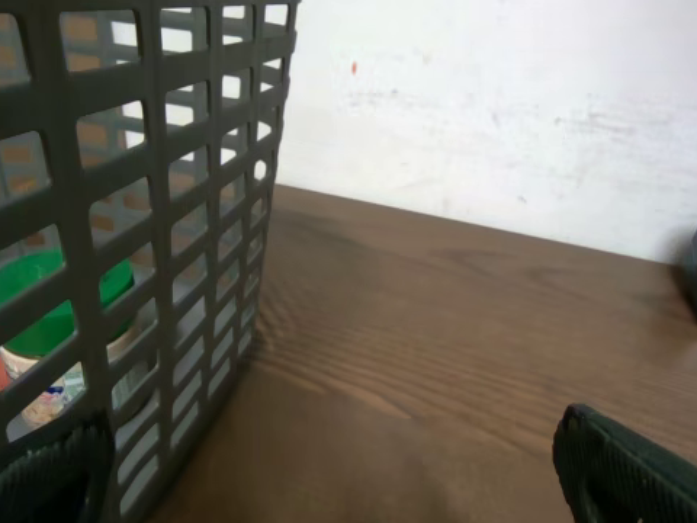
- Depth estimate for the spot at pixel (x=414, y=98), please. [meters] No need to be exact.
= 0.57
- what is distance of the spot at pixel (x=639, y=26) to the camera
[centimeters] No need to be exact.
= 48
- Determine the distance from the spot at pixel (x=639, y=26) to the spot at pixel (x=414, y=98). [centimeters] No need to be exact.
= 23
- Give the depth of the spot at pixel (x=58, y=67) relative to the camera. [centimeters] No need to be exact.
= 10
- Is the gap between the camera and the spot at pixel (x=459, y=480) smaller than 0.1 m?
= No
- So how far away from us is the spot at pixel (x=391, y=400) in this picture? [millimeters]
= 331
